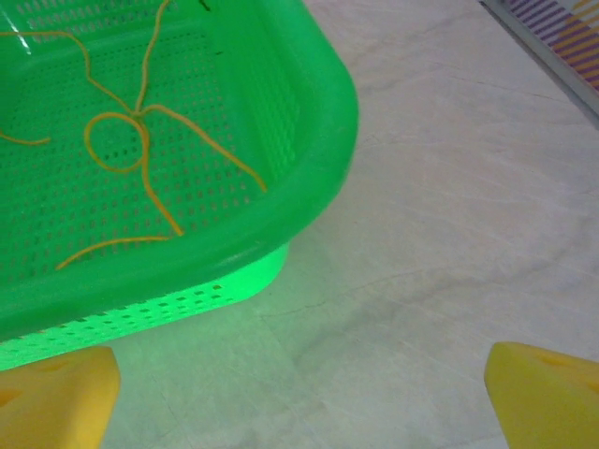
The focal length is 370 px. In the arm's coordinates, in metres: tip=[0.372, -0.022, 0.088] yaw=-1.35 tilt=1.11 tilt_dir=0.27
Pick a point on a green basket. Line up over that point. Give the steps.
Green basket: at (250, 69)
Going straight down, the gripper lands at: (317, 419)
Error right in the image: about -0.032 m
Error up in the image: about 0.190 m
Image right, in the arm's axes = (cos(yaw), sin(yaw)) = (cos(-1.35), sin(-1.35)) = (0.219, -0.976)
Image up, in the arm's axes = (-sin(yaw), cos(yaw)) = (0.976, 0.219)
Move = error right * image right + error up * image up = -0.032 * (0.219, -0.976) + 0.190 * (0.976, 0.219) = (0.178, 0.073) m
New position = tip + move = (0.372, -0.022) + (0.178, 0.073) = (0.550, 0.051) m
Length of the move = sqrt(0.178^2 + 0.073^2) = 0.192 m
Already lined up (within 0.02 m)? 0.192 >= 0.02, so no
